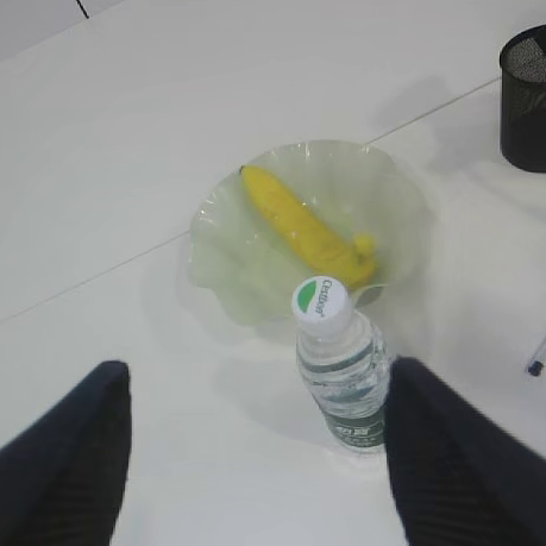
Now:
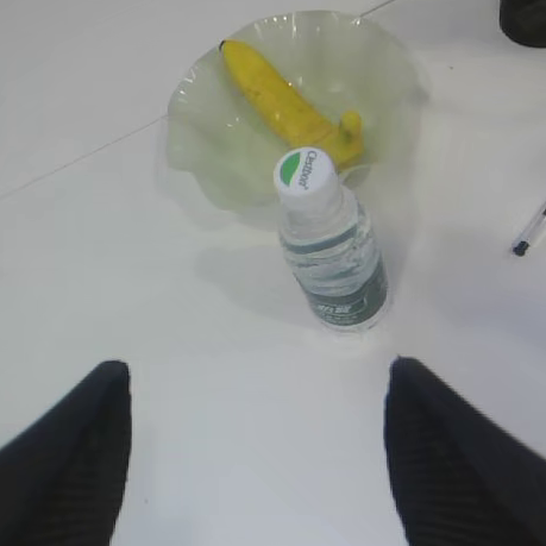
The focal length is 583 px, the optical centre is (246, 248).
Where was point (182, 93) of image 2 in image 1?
[203, 213]
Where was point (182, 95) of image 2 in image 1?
[203, 215]
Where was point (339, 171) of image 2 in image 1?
[353, 291]
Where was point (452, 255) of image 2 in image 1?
[468, 373]
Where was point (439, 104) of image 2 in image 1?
[447, 224]
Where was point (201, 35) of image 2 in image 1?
[222, 158]
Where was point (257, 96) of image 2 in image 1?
[274, 217]
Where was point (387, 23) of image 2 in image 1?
[394, 149]
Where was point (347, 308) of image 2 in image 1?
[366, 430]
